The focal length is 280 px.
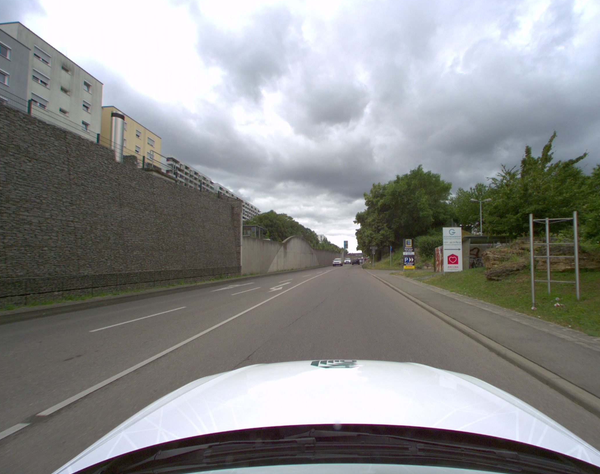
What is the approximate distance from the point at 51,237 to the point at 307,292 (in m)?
9.17

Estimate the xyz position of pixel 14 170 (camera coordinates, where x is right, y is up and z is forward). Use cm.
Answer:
(-885, 200, 998)

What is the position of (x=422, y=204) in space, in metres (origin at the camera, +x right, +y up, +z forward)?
(16.46, 4.26, 36.21)

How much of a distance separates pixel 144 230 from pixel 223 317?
906cm

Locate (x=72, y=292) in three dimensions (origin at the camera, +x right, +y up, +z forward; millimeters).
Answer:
(-7844, -1944, 10626)

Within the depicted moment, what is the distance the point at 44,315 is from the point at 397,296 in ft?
36.3

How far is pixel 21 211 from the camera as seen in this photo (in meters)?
9.92

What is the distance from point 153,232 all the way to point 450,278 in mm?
15134

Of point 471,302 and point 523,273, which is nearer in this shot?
point 471,302

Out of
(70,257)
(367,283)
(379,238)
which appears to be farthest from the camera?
(379,238)

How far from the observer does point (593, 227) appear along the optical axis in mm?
6851

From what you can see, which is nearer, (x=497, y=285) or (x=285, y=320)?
(x=285, y=320)

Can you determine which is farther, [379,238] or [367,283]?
[379,238]

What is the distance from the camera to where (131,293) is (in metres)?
12.3

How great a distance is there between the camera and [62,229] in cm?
1093

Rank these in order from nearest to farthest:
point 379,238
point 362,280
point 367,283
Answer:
1. point 367,283
2. point 362,280
3. point 379,238

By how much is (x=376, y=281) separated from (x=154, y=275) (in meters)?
11.8

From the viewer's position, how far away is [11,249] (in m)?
9.44

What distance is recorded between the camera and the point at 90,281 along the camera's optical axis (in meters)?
11.3

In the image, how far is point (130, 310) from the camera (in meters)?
9.21

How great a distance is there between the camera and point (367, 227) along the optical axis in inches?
1657

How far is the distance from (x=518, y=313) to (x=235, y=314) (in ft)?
23.8

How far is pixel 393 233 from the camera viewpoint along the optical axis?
4057 centimetres
